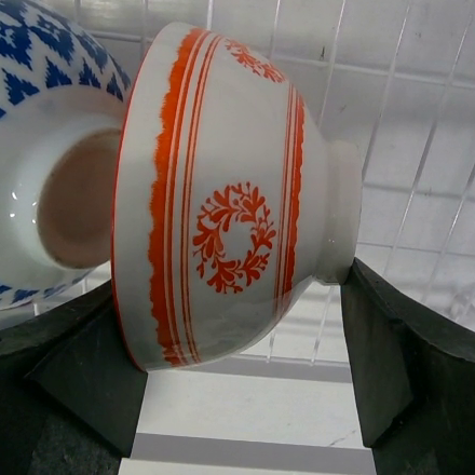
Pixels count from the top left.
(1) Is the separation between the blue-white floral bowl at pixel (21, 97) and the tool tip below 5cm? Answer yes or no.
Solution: No.
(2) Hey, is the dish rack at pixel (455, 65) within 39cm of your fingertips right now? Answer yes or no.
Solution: Yes.
